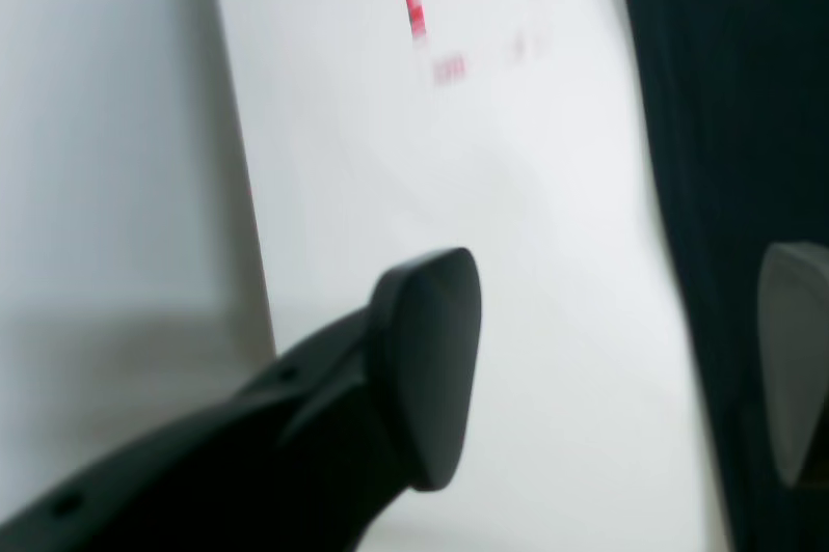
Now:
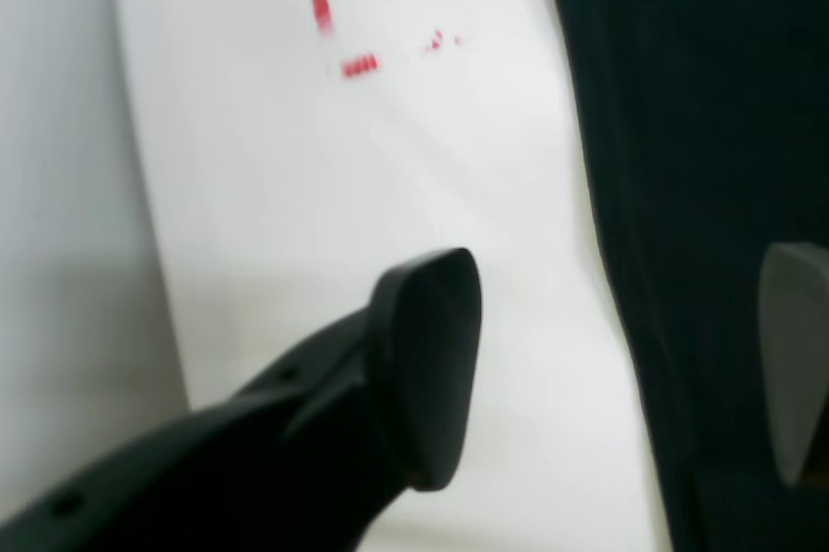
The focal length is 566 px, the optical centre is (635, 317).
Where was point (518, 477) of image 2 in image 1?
[586, 421]
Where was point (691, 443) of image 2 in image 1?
[742, 384]
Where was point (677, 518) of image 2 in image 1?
[730, 452]
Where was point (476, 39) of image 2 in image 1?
[554, 41]
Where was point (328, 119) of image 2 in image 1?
[419, 113]
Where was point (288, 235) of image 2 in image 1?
[379, 214]
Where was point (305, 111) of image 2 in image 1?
[398, 106]
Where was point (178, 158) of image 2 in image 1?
[277, 151]
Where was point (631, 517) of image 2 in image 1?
[687, 453]
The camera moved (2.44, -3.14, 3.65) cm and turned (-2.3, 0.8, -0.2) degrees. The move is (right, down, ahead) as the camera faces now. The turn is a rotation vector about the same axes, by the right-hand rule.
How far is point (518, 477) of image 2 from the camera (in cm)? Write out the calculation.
In image 1: (586, 421)
Lens distortion: small
With the camera's turn undone = (586, 421) rotated by (2.3, -0.8, 0.2) degrees = (578, 398)
Shift in y = 398 - 477 = -79 px
Pixels from centre = 398 - 317 = 81 px
Depth = (focal length * move down - pixels from centre * move ahead) / shift = (566 * (-3.14) - 81 * 3.65) / (-79) = (-1777.24 - 295.65) / (-79) = -2072.89 / (-79) = 26.2 cm
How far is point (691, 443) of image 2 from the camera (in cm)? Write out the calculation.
In image 1: (742, 384)
Lens distortion: small
With the camera's turn undone = (742, 384) rotated by (2.3, -0.8, 0.2) degrees = (733, 361)
Shift in y = 361 - 443 = -82 px
Pixels from centre = 361 - 317 = 44 px
Depth = (focal length * move down - pixels from centre * move ahead) / shift = (566 * (-3.14) - 44 * 3.65) / (-82) = (-1777.24 - 160.6) / (-82) = -1937.84 / (-82) = 23.6 cm
